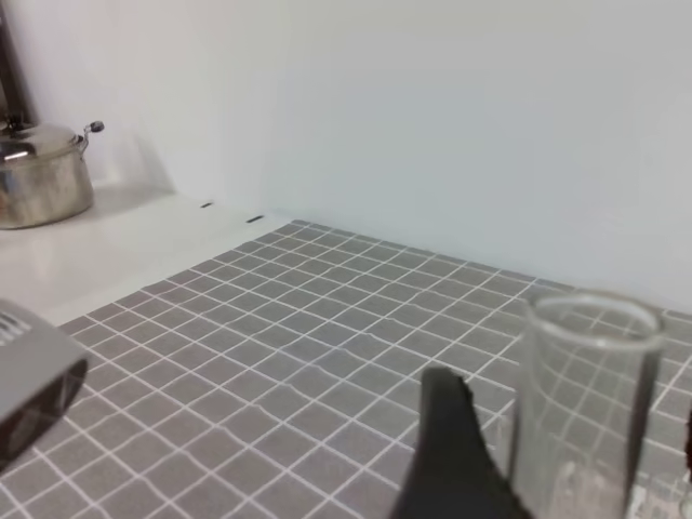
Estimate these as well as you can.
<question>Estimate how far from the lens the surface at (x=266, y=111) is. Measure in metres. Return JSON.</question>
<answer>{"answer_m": 1.00}</answer>
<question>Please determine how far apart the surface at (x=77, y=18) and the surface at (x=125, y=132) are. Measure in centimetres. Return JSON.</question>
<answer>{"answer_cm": 23}</answer>
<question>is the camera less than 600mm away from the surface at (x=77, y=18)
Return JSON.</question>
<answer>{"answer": false}</answer>
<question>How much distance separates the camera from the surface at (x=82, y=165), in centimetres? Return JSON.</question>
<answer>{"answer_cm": 120}</answer>
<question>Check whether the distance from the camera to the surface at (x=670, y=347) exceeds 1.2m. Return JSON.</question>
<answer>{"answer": false}</answer>
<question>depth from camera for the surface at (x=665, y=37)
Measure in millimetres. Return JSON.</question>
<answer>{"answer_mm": 599}</answer>
